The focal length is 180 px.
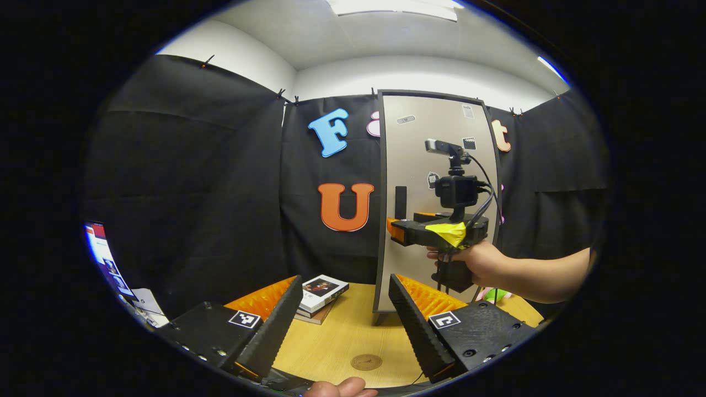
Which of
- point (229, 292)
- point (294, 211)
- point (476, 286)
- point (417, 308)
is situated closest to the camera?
point (417, 308)

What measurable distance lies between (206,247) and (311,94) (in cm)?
159.3

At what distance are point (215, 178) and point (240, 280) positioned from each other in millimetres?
588

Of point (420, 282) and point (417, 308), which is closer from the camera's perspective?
point (417, 308)

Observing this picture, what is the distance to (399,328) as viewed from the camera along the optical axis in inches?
18.95

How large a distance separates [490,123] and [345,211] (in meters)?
0.820

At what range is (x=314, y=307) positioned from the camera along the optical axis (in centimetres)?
51.2

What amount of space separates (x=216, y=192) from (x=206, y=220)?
151mm

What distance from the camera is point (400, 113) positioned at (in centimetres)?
44.4

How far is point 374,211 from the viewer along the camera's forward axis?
0.918 metres

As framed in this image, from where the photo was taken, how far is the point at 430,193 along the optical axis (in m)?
0.432

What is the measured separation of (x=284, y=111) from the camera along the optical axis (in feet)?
3.303

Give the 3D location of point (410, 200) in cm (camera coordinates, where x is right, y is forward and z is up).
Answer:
(15.6, 44.1, 0.0)

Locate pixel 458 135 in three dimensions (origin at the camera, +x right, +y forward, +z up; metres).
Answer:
(0.316, 0.414, 0.214)

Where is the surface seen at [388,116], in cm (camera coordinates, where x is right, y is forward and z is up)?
(10.9, 45.0, 27.8)

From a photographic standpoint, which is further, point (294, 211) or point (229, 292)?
point (294, 211)

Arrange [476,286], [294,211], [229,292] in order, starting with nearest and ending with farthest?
[476,286], [229,292], [294,211]

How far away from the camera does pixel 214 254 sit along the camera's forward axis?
599 millimetres

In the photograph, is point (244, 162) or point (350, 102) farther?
point (350, 102)

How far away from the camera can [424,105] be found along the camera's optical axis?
430 millimetres

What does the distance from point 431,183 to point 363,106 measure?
0.841 m

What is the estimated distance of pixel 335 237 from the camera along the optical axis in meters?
0.944

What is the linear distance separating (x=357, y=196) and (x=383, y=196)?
485mm
